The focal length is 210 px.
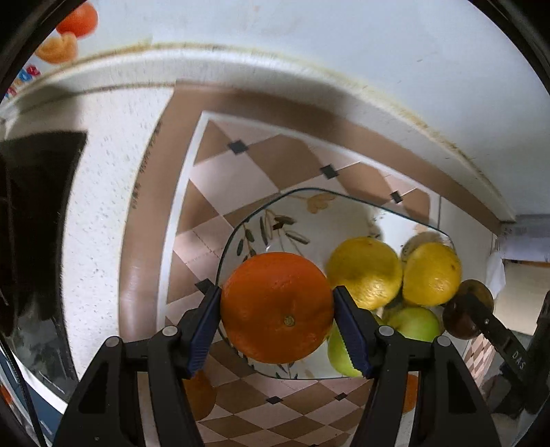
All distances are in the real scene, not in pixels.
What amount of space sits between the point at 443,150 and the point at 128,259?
0.336m

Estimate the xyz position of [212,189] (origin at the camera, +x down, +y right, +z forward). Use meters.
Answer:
(-0.036, -0.054, 0.164)

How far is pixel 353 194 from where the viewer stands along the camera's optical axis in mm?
188

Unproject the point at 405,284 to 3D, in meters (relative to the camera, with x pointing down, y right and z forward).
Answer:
(0.046, 0.117, 0.164)

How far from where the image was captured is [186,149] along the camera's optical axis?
6.22 inches

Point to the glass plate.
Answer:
(240, 230)

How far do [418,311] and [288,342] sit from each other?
0.486 feet

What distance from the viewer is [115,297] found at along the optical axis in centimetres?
14.8

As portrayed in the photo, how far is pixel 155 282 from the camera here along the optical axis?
0.156m

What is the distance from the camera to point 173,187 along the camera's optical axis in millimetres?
157

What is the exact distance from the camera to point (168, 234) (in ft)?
0.517

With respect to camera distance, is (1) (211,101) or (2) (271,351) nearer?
(2) (271,351)

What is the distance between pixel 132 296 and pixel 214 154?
146 millimetres

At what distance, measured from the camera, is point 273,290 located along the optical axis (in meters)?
0.094

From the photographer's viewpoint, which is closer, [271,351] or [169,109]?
[271,351]

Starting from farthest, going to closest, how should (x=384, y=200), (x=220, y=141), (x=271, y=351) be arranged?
(x=384, y=200) > (x=220, y=141) > (x=271, y=351)

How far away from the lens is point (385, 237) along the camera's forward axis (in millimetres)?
182

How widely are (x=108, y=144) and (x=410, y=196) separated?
322 mm
